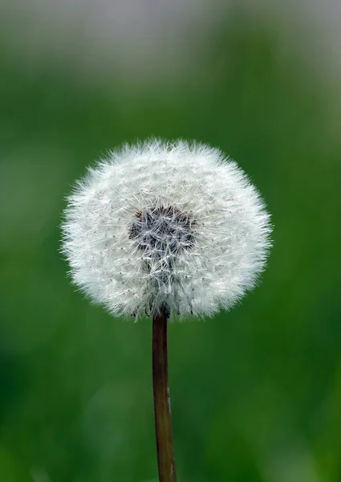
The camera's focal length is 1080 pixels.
is the white dandelion puff thinner than 3 centimetres across
Write 1 for yes and 0 for no.
Answer:
0
Would you mind estimating how wide the dark center of seed head at (162, 230) is in centimetres?
Answer:
1.4 centimetres.
